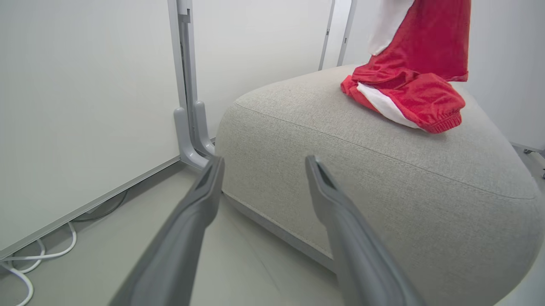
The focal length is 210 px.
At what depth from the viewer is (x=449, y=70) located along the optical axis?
1.130 feet

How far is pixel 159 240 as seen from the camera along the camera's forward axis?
0.205 ft

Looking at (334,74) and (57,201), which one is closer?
(57,201)

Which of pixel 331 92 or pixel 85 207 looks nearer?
pixel 331 92

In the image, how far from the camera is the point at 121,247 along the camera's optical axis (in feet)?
1.602

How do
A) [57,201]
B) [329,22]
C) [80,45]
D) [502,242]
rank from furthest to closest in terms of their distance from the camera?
[329,22], [57,201], [80,45], [502,242]

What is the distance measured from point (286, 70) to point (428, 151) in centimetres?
95.3

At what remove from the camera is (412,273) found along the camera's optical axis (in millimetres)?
298

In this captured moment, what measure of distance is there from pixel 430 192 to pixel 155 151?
2.160 ft

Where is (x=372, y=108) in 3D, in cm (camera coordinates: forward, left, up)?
(36.0, -17.4, 6.7)

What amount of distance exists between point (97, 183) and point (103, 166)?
0.150ft

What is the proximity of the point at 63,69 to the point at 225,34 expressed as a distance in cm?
46.1

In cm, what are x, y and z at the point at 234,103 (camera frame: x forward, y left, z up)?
(46.0, 8.5, 9.5)

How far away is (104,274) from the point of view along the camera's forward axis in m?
0.430

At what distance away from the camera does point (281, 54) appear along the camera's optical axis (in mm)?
1026

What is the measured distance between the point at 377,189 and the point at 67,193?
629mm

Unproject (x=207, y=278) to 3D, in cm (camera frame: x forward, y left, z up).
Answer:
(45.1, 14.4, -29.1)

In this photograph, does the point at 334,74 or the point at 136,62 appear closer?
the point at 136,62

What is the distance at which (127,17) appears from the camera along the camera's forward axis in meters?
0.437

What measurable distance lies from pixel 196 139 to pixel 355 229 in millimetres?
745

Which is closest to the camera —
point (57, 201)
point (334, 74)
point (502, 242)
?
point (502, 242)

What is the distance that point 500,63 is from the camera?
933 millimetres

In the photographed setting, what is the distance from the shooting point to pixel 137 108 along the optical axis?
0.524m
